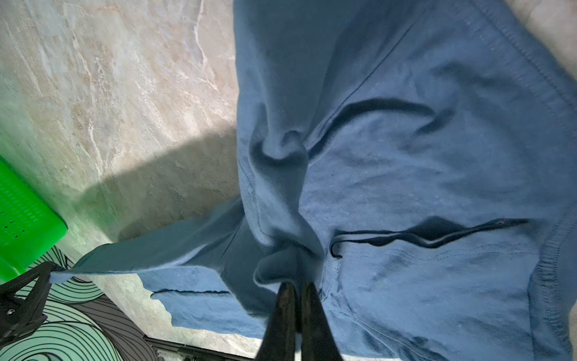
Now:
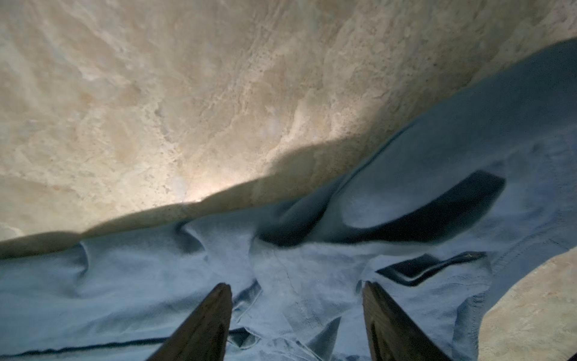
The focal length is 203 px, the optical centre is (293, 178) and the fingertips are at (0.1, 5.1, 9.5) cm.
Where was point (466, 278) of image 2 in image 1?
[504, 246]
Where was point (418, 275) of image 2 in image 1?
[438, 238]
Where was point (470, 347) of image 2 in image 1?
[553, 336]
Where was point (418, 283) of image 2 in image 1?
[439, 246]
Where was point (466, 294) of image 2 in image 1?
[520, 268]
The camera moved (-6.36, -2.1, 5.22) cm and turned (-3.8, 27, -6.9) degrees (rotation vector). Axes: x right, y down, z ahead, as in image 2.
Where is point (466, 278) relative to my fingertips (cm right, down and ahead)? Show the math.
Same point in image 1: (504, 246)
Lens distortion: small
With the camera's turn undone = (504, 246) rotated by (3.8, -27, 6.9) degrees = (356, 229)
Disparity in x = 356 - 466 = -110 px
Pixels from centre = 356 - 293 = 63 px
Depth = (focal length * move right - pixels from centre * move ahead) / disparity = (203 * (-6.36) - 63 * 5.22) / (-110) = (-1291.08 - 328.86) / (-110) = -1619.94 / (-110) = 14.7 cm
Right of the camera: about 12.6 cm
Down from the camera: about 6.8 cm
From the fingertips = (right, down, depth) - fingertips = (12.6, 6.8, 14.7) - (0.1, 5.1, 9.5) = (12.5, 1.7, 5.2) cm
Would closing now pinch that exact spot? no
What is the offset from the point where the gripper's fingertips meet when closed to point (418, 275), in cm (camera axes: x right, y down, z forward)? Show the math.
Same point in image 1: (438, 238)
Lens distortion: small
With the camera's turn undone = (438, 238) rotated by (3.8, -27, 6.9) degrees = (317, 223)
Disparity in x = 317 - 418 = -101 px
Pixels from centre = 317 - 293 = 24 px
Depth = (focal length * move right - pixels from centre * move ahead) / disparity = (203 * (-6.36) - 24 * 5.22) / (-101) = (-1291.08 - 125.28) / (-101) = -1416.36 / (-101) = 14.0 cm
Right of the camera: about 8.6 cm
Down from the camera: about 6.3 cm
From the fingertips = (right, down, depth) - fingertips = (8.6, 6.3, 14.0) - (0.1, 5.1, 9.5) = (8.5, 1.2, 4.5) cm
Would closing now pinch that exact spot? no
